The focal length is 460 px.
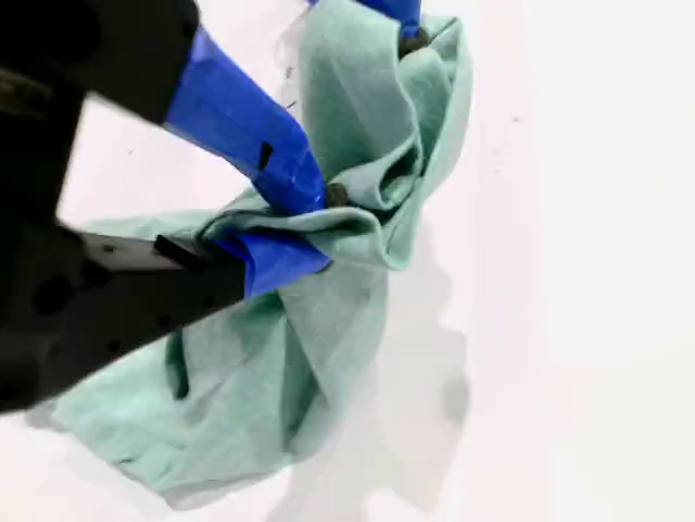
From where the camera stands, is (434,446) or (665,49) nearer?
(434,446)

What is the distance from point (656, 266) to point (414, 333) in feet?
0.336

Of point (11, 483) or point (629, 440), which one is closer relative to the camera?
point (629, 440)

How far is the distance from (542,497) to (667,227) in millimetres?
128

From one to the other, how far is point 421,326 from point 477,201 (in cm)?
7.7

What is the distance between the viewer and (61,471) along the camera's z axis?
8.56 inches

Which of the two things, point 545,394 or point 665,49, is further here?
point 665,49

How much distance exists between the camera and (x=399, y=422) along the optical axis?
0.188 m

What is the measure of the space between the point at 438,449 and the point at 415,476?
0.013 m

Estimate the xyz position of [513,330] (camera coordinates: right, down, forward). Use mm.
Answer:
(59, 36, 195)

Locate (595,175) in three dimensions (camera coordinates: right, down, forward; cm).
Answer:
(10.6, -4.0, 22.4)

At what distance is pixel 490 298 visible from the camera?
0.205m

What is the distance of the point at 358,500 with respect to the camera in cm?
17.7

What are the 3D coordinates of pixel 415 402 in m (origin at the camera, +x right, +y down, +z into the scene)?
(0.018, 0.067, 0.190)

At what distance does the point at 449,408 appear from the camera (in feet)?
0.607

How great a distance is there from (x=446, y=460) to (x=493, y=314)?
0.066m

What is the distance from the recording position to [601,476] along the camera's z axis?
0.521 feet

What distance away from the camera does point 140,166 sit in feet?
1.086

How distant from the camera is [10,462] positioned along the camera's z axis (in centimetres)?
22.7

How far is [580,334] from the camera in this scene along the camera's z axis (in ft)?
0.610

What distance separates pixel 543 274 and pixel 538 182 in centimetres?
5.6
